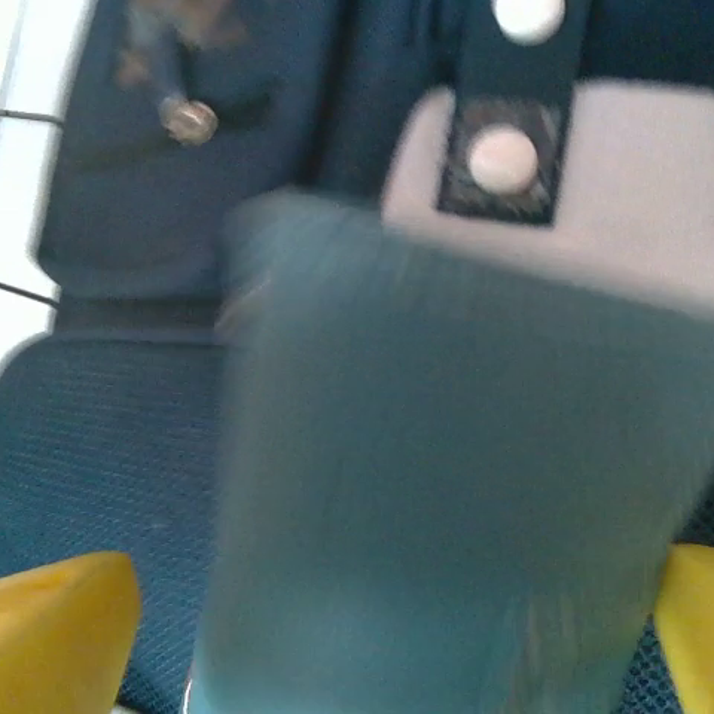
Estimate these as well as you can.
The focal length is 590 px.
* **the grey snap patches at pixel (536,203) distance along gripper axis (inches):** 2.2
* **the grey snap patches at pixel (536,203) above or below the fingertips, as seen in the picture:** above
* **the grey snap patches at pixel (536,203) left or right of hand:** right
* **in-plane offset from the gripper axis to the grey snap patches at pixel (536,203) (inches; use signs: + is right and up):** [1.2, 1.9]
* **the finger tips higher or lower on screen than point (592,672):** higher
